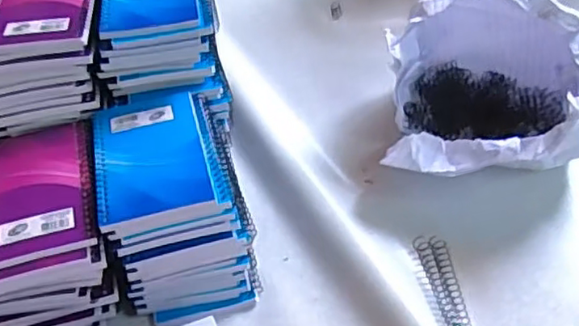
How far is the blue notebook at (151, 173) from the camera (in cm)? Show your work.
Edges: (95, 176), (214, 150)
True span ~ 9.3 cm
Apparent span = sqrt((214 - 95)**2 + (176 - 150)**2) = 122 px
Focal length ~ 610 px
Depth = focal length * true span / apparent span = 610 * 9.3 / 122 = 46.5 cm
